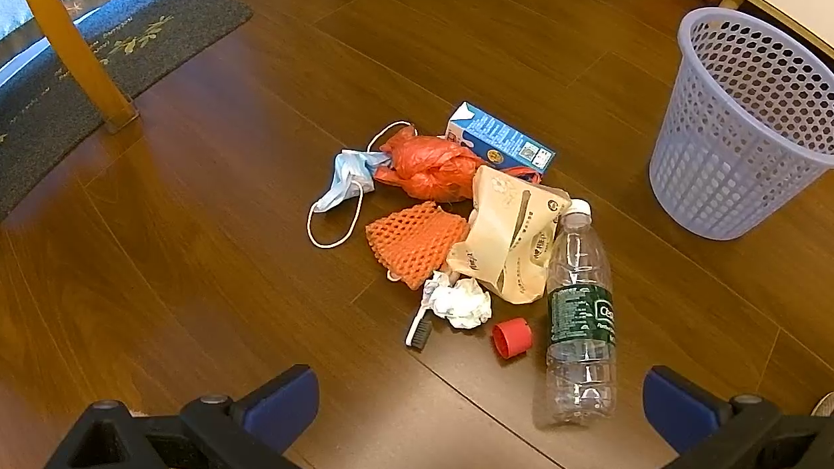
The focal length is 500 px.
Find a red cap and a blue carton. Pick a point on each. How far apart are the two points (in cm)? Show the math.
Red cap: at (512, 340), depth ≈ 46.7 cm
Blue carton: at (499, 140), depth ≈ 55.7 cm
Difference in the image plane ≈ 21.1 cm
Depth difference = 55.7 - 46.7 = 9.0 cm
Total distance = sqrt(difference in the image plane^2 + depth difference^2) = sqrt(21.1^2 + 9.0^2) = 22.9 cm
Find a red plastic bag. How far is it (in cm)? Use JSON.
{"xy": [429, 166], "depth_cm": 52.1}
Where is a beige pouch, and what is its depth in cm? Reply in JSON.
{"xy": [515, 243], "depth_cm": 45.6}
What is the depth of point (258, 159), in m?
0.57
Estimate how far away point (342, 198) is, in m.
0.52
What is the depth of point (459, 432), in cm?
43.7
